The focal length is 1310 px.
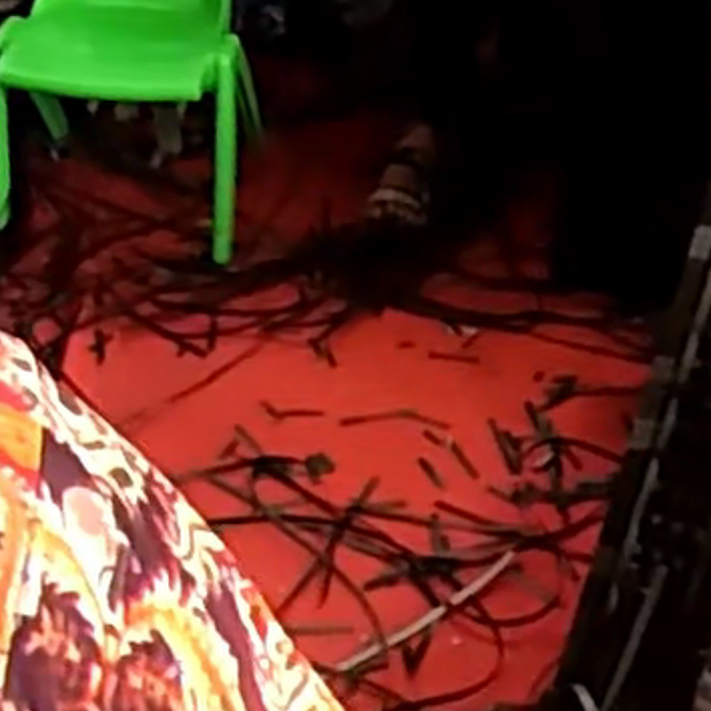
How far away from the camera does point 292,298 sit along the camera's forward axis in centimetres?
164.2

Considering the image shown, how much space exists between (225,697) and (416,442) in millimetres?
1239

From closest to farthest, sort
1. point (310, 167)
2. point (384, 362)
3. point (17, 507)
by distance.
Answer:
point (17, 507)
point (384, 362)
point (310, 167)

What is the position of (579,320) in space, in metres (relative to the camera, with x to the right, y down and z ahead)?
(0.284, -0.045, 1.648)

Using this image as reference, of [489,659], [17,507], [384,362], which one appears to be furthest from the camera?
[384,362]

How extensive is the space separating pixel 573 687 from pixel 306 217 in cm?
96.5

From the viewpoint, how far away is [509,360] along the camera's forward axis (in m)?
1.58

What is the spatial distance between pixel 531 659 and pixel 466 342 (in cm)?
51.5

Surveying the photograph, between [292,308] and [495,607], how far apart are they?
0.53 metres

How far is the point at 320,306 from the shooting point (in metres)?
1.63

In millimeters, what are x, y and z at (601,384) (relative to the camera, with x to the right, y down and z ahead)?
(291, 34, 1542)

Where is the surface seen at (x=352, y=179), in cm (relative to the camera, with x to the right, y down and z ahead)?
(-0.4, -25.0, 184.5)

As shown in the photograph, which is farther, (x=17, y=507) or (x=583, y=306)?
(x=583, y=306)

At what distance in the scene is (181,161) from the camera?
1920 millimetres

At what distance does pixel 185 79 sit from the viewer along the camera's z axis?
1.59m

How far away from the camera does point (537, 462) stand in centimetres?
142.3

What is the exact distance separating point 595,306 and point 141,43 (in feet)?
2.20

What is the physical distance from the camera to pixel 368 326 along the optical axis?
5.277 ft

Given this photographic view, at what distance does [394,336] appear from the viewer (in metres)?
1.60

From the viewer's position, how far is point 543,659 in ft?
3.86

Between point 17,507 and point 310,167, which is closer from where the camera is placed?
point 17,507

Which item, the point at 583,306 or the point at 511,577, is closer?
the point at 511,577

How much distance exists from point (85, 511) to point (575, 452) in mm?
1268
